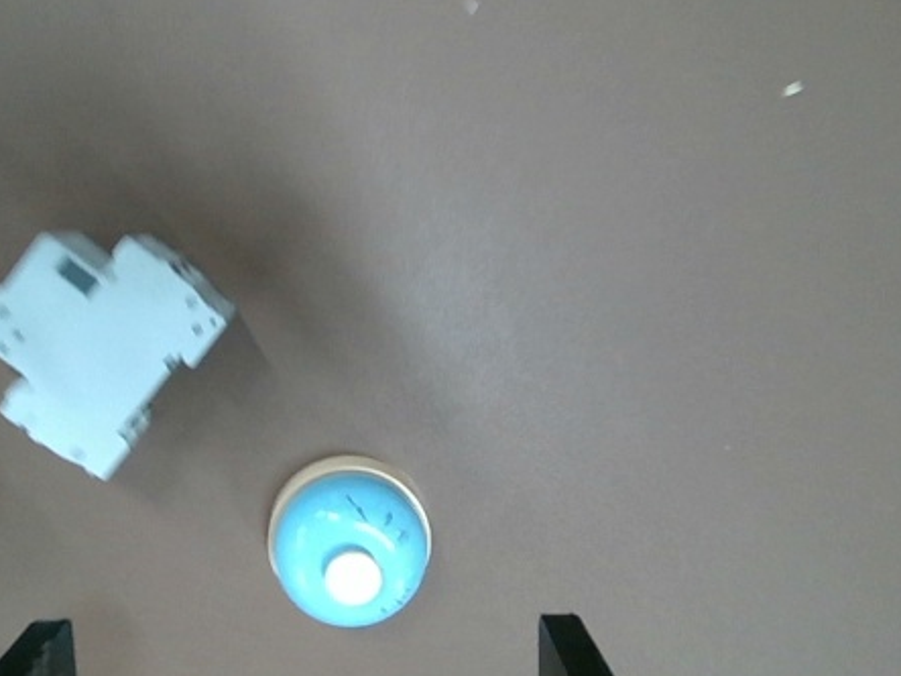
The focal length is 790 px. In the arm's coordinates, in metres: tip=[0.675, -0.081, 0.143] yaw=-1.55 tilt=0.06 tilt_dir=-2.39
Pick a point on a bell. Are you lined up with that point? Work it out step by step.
Bell: at (348, 546)
Spot straight below the gripper: (313, 434)
Offset right in the image ~ 0.012 m
Offset up in the image ~ -0.032 m
Image right, in the arm's axes = (cos(yaw), sin(yaw)) = (cos(-1.55), sin(-1.55)) = (0.021, -1.000)
Image up, in the arm's axes = (-sin(yaw), cos(yaw)) = (1.000, 0.021)
Move = offset right * image right + offset up * image up = 0.012 * (0.021, -1.000) + (-0.032) * (1.000, 0.021) = (-0.032, -0.013) m
Target = tip + move = (0.675, -0.081) + (-0.032, -0.013) = (0.643, -0.094) m
Length of the move = sqrt((-0.032)**2 + (-0.013)**2) = 0.035 m
Lined up (within 0.02 m)? 0.035 >= 0.02, so no
